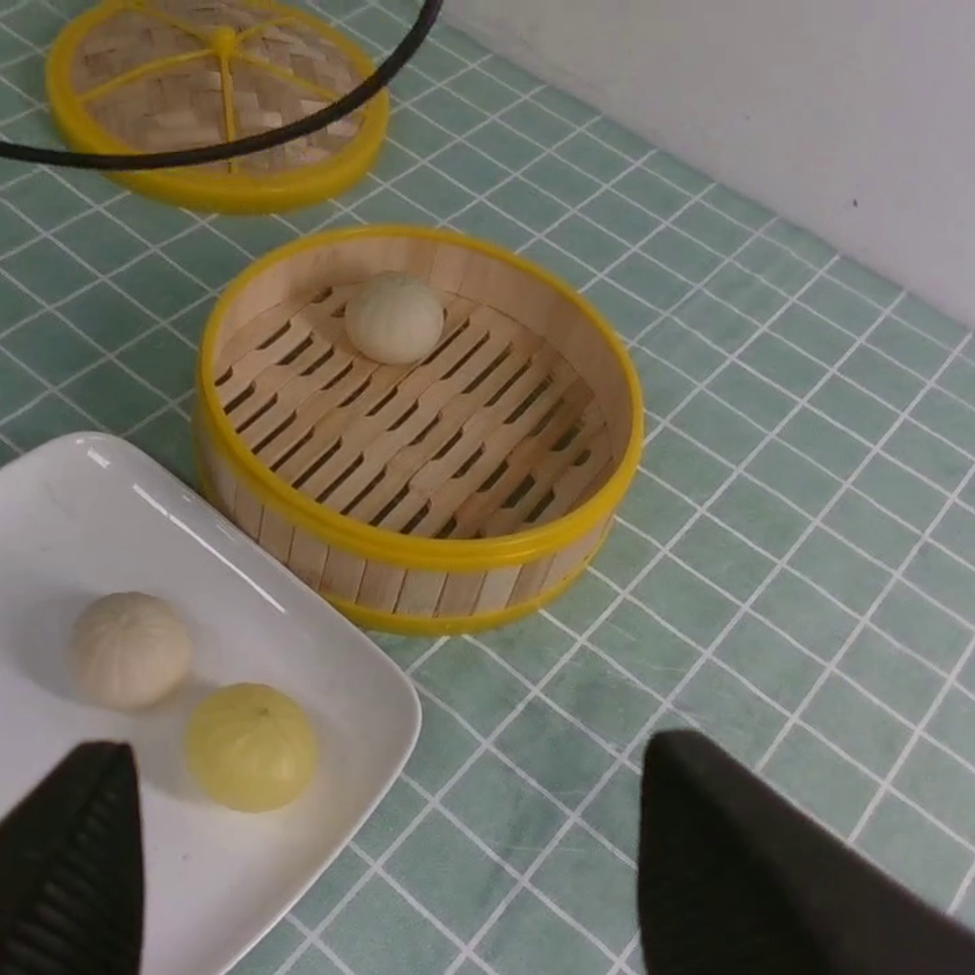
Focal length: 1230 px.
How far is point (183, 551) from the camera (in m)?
0.592
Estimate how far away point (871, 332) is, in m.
0.784
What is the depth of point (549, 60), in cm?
91.6
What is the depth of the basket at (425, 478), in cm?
62.6
